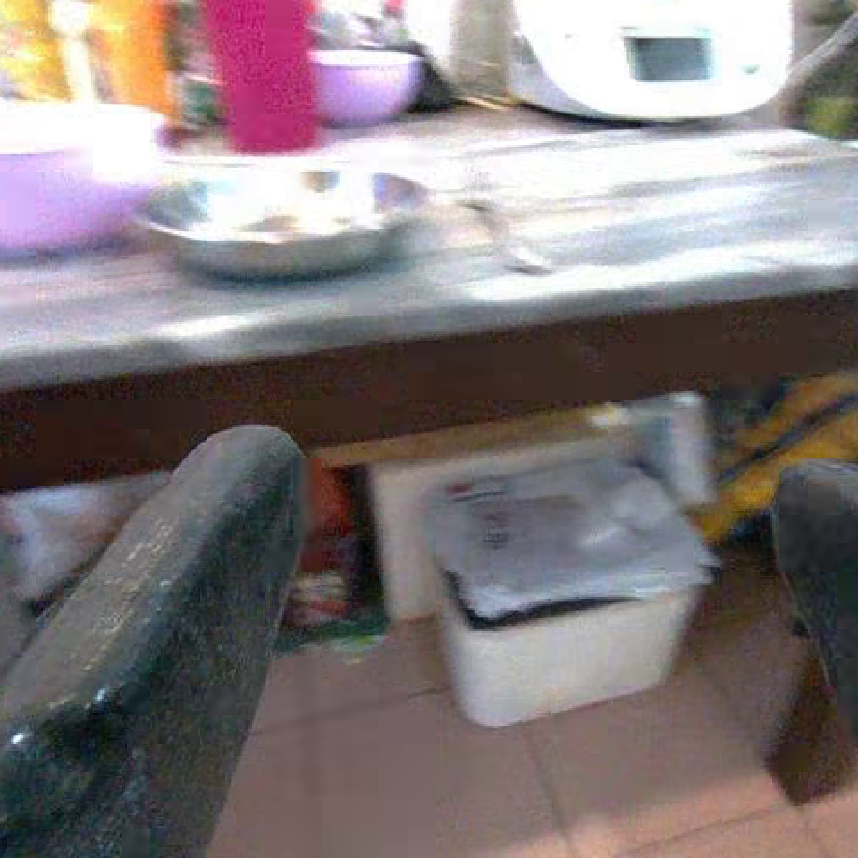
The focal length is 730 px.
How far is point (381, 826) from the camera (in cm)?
85.8
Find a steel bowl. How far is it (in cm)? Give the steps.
Location: (213, 218)
Endpoints: (143, 221), (412, 221)
Apparent size = 412 - 143 = 269 px
Actual size ≈ 14.2 cm
Depth = focal length × actual size / apparent size = 730 × 14.2 / 269 = 38.5 cm
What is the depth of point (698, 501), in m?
0.992
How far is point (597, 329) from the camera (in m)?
0.397
